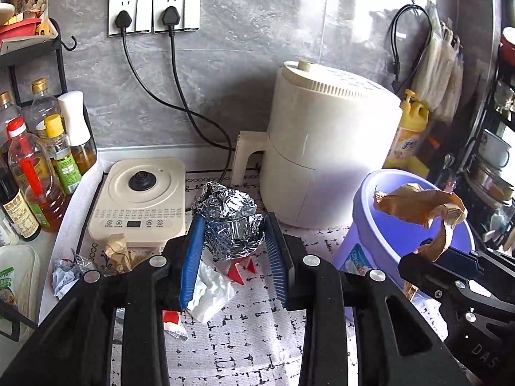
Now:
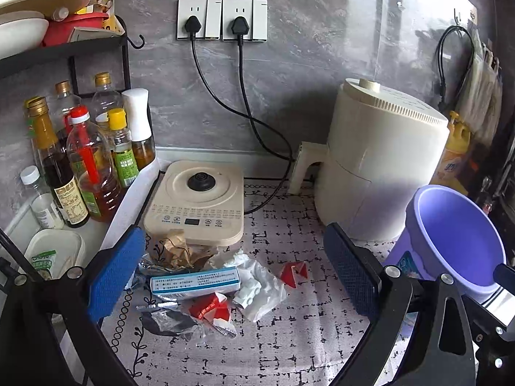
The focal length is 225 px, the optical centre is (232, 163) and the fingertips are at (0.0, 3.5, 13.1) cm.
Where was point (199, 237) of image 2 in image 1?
[142, 239]
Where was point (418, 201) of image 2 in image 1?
[366, 189]
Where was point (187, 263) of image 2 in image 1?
[128, 269]
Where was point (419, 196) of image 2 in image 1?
[368, 183]
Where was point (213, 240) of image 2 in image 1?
[156, 241]
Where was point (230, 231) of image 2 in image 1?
[171, 231]
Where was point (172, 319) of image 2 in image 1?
[122, 326]
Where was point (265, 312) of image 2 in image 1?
[214, 312]
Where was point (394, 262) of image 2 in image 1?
[345, 254]
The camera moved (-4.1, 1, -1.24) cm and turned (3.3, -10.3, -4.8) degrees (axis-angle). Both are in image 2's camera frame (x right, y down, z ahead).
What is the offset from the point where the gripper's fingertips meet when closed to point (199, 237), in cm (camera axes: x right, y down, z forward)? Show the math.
In image 1: (142, 239)
Lens distortion: too large to triangulate
Estimated depth ~ 33.6 cm
Right of the camera ~ -5.2 cm
Down from the camera ~ 11.5 cm
From the fingertips = (right, down, depth) - fingertips = (-5.2, 11.5, 33.6) - (0.0, 3.5, 13.1) = (-5.2, 8.0, 20.5) cm
Would the fingertips close on that exact spot? no
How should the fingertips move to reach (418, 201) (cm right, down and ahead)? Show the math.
In image 1: (366, 189)
Lens distortion: too large to triangulate
Estimated depth ~ 20.4 cm
Right of the camera ~ 23.0 cm
Down from the camera ~ 4.7 cm
From the fingertips = (right, down, depth) - fingertips = (23.0, 4.7, 20.4) - (0.0, 3.5, 13.1) = (23.0, 1.2, 7.3) cm
Would the fingertips close on that exact spot? no
